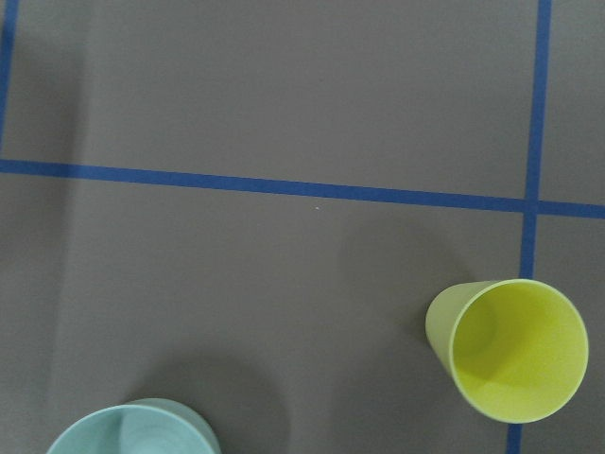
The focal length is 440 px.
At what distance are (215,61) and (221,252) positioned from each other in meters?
0.139

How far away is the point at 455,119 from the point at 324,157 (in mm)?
98

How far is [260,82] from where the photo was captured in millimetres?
319

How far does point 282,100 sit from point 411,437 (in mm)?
258

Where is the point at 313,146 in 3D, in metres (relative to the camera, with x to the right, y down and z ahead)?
(0.008, -0.060, 0.318)

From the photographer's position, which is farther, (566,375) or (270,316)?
(270,316)

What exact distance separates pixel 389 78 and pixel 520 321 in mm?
189

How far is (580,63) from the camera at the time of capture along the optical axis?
1.049ft

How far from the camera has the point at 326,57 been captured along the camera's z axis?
12.57 inches

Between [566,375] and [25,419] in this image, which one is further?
[25,419]

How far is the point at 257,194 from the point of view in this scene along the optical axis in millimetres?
316

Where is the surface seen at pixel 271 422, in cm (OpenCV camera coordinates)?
(-2.2, 13.6, 31.1)

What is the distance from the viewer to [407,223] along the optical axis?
0.316 metres

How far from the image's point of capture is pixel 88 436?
295 millimetres

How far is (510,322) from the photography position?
0.956 feet

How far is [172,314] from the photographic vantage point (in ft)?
1.029

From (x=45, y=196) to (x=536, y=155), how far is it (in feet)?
1.165

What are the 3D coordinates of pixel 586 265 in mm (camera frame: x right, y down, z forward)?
(204, 26, 316)

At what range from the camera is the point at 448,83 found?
0.319 m

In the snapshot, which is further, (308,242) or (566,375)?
(308,242)

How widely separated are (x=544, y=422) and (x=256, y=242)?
0.242 meters
